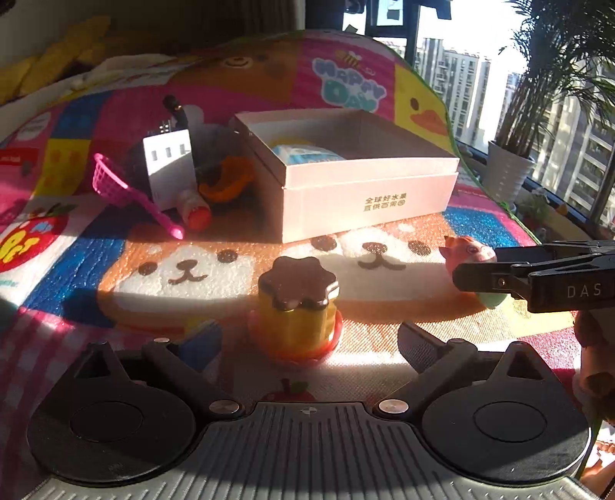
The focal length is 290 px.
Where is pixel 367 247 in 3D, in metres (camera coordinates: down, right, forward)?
(-0.005, 0.051, 0.239)

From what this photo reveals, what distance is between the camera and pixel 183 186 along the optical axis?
262 millimetres

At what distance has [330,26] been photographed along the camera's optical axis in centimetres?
80.7

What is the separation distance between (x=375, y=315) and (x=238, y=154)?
248mm

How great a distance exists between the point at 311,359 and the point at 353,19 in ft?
11.598

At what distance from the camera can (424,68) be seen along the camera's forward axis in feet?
6.837

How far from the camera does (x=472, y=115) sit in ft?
6.377

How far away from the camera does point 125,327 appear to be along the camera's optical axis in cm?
15.3

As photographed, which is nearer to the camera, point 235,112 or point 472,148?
point 235,112

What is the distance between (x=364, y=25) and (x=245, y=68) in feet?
9.894

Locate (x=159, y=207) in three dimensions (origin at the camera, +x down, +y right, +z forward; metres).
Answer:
(-0.044, -0.144, 0.252)

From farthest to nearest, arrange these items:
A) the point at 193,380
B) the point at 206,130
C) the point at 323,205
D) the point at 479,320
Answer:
the point at 206,130, the point at 323,205, the point at 479,320, the point at 193,380

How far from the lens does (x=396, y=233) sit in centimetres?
26.0

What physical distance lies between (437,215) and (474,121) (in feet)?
7.718

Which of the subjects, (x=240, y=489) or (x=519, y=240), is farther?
(x=519, y=240)

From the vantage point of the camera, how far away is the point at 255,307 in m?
0.180

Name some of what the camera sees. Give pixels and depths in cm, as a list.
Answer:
- upright yellow toy cup (296, 312): 12.7 cm
- pig figurine (467, 252): 17.2 cm

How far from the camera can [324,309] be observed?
12.8 centimetres
